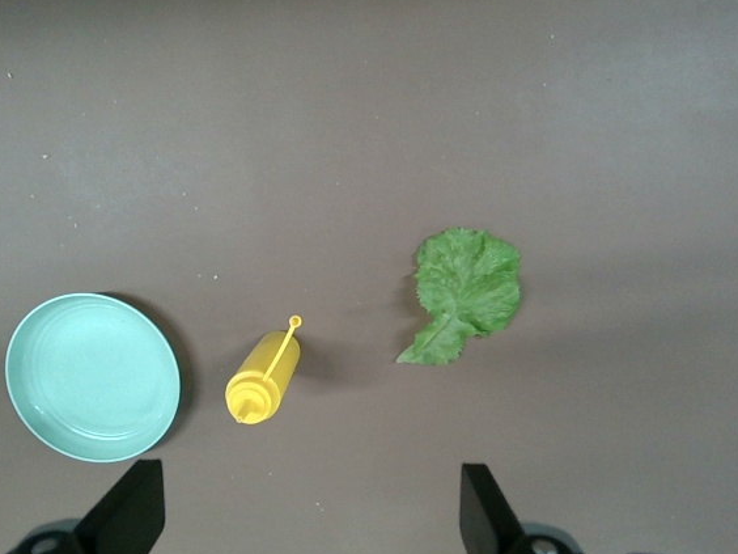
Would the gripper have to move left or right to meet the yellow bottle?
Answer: Left.
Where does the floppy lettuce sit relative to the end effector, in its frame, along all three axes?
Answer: 14.0 cm to the right, 3.8 cm up, 38.4 cm forward.
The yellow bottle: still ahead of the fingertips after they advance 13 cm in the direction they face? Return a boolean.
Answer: True
